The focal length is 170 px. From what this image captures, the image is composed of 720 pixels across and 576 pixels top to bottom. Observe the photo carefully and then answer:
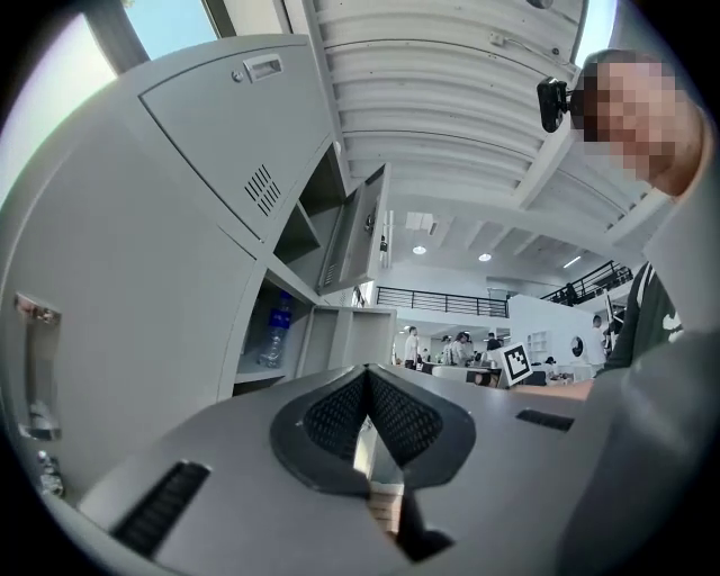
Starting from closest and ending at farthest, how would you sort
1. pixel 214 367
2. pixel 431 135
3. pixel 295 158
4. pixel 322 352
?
1. pixel 214 367
2. pixel 295 158
3. pixel 322 352
4. pixel 431 135

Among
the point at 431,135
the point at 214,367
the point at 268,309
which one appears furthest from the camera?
the point at 431,135

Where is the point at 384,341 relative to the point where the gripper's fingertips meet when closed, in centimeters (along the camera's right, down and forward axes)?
(4.8, 7.9, 27.6)

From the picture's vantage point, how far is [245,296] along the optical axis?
238mm

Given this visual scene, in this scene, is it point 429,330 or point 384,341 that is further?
point 429,330

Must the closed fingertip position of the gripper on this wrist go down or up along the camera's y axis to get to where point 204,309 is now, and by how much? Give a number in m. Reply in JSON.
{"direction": "up", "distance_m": 0.023}

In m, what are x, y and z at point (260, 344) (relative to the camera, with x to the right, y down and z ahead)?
(-0.312, 0.186, 0.471)

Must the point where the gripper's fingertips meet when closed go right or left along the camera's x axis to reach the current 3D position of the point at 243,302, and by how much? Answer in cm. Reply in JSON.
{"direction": "left", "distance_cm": 19.0}

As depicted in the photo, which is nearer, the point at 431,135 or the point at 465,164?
the point at 431,135

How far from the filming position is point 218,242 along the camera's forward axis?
17.9cm

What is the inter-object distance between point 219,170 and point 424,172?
1.840 m

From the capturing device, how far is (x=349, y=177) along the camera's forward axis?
162.4cm

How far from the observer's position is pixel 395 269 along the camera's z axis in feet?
21.367

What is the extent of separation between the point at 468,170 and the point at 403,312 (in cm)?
566.5

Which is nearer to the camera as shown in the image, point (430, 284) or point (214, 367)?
point (214, 367)

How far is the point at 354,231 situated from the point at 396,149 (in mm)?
1422

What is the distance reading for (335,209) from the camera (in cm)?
66.7

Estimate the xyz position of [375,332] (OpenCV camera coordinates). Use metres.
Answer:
(0.036, 0.115, 0.404)

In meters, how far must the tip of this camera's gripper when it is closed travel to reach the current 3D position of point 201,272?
0.216

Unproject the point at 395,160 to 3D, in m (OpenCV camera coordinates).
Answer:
(0.338, -1.214, 1.415)

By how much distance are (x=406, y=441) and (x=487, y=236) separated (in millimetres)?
6249

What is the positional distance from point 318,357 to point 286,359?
117 millimetres

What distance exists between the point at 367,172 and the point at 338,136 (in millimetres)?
511

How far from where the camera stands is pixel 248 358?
1.447ft

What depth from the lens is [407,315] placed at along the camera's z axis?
642.8cm

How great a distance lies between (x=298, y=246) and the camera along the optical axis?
621 millimetres

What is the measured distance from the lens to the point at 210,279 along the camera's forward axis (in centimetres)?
17.4
